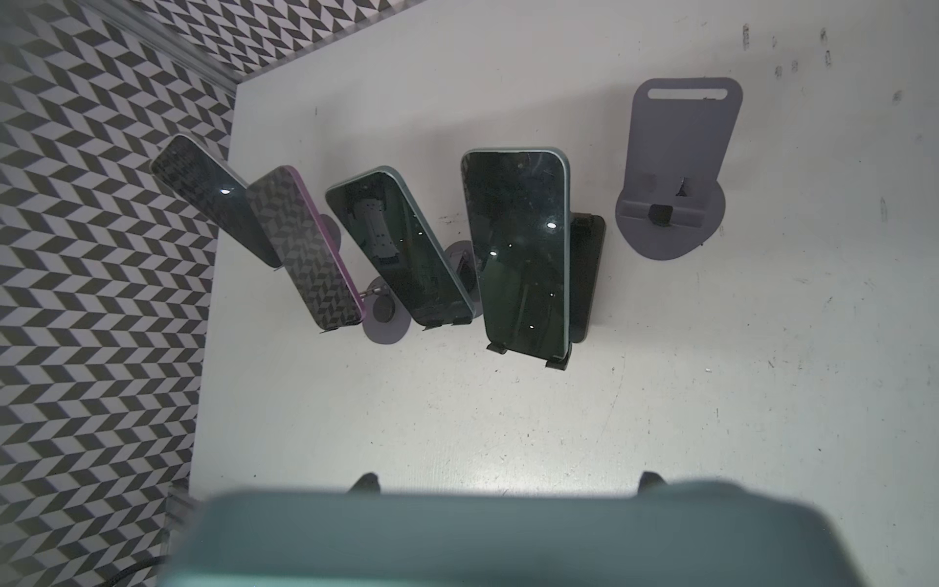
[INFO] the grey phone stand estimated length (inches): 5.3
